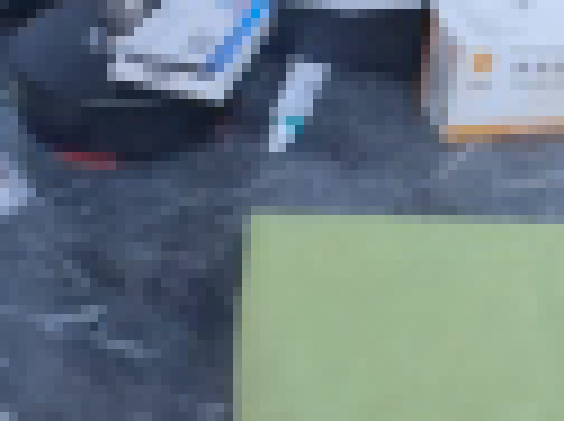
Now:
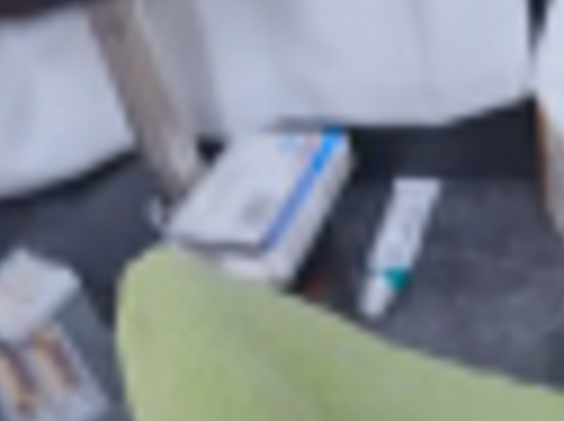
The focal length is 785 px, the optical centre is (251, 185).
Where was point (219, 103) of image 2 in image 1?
out of view
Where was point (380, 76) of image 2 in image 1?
out of view
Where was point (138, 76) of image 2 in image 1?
out of view
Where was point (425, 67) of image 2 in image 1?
out of view
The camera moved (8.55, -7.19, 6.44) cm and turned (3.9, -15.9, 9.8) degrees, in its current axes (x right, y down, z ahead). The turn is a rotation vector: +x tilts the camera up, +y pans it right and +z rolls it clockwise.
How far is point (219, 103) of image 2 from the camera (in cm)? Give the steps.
Match in image 1: out of view, so can't triangulate
Depth: about 49.6 cm
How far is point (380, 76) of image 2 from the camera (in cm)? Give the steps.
Match in image 1: out of view, so can't triangulate
Depth: about 45.1 cm
